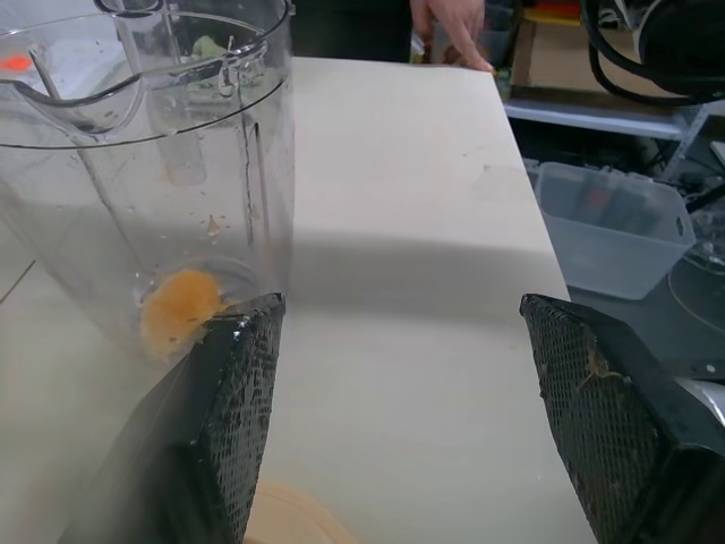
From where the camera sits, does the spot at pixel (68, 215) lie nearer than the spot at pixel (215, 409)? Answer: No
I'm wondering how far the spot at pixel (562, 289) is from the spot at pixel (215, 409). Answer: Straight line: 30.4 cm.
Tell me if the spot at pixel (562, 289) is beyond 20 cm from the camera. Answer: Yes
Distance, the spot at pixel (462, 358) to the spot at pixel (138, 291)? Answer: roughly 18.2 cm
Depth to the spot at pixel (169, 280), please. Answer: I'd estimate 17.8 cm.
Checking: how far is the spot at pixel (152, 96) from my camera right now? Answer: I'd say 11.9 cm.
